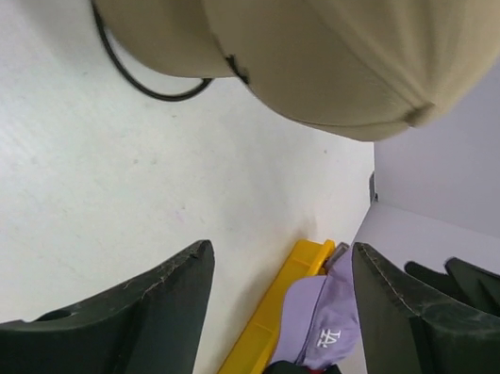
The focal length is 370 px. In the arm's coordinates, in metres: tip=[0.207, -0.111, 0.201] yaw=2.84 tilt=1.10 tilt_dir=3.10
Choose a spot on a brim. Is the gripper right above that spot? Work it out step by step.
Brim: pixel (303, 294)
Going straight down, the gripper lands at: (1, 143)
Error right in the image: about 0.235 m
Error up in the image: about -0.342 m
Image right, in the arm's axes = (cos(yaw), sin(yaw)) = (cos(2.84), sin(2.84)) = (-0.955, 0.297)
Image up, in the arm's axes = (-sin(yaw), cos(yaw)) = (-0.297, -0.955)
Move = error right * image right + error up * image up = 0.235 * (-0.955, 0.297) + (-0.342) * (-0.297, -0.955) = (-0.123, 0.396) m
Target = tip + move = (0.207, -0.111) + (-0.123, 0.396) = (0.084, 0.285) m
Distance to move = sqrt((-0.123)^2 + 0.396^2) = 0.415 m
Lined up (within 0.02 m)? 0.415 >= 0.02, so no
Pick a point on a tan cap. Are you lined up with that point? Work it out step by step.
Tan cap: pixel (361, 58)
Going straight down, the gripper lands at: (1, 143)
Error right in the image: about 0.074 m
Error up in the image: about 0.056 m
Image right, in the arm's axes = (cos(yaw), sin(yaw)) = (cos(2.84), sin(2.84)) = (-0.955, 0.297)
Image up, in the arm's axes = (-sin(yaw), cos(yaw)) = (-0.297, -0.955)
Move = error right * image right + error up * image up = 0.074 * (-0.955, 0.297) + 0.056 * (-0.297, -0.955) = (-0.087, -0.032) m
Target = tip + move = (0.207, -0.111) + (-0.087, -0.032) = (0.120, -0.143) m
Distance to move = sqrt((-0.087)^2 + (-0.032)^2) = 0.093 m
Lined up (within 0.02 m)? 0.093 >= 0.02, so no
